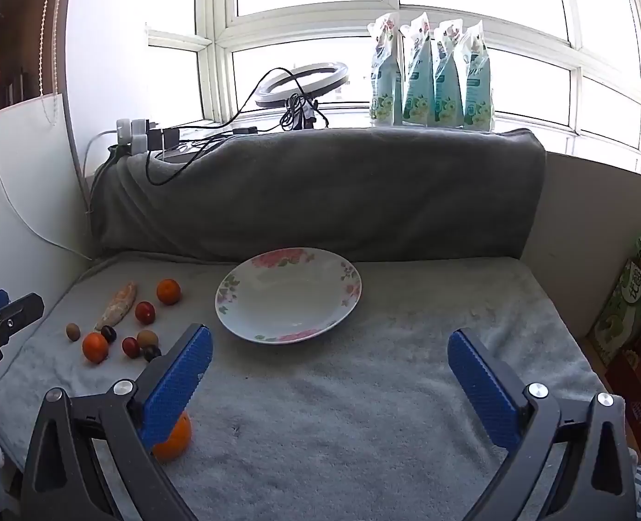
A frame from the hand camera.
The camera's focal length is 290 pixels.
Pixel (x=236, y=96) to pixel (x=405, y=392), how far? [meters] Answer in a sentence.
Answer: The real-world distance between pixel (x=236, y=96) and pixel (x=405, y=392) is approximately 1.221m.
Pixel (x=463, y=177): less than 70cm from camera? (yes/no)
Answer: Yes.
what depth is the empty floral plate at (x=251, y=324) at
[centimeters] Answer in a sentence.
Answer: In camera coordinates, the empty floral plate at (x=251, y=324) has a depth of 31.2cm.
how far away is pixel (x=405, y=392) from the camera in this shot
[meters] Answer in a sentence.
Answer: Relative to the camera, pixel (x=405, y=392) sits at a depth of 0.234m.
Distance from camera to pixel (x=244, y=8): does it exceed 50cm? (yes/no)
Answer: Yes.
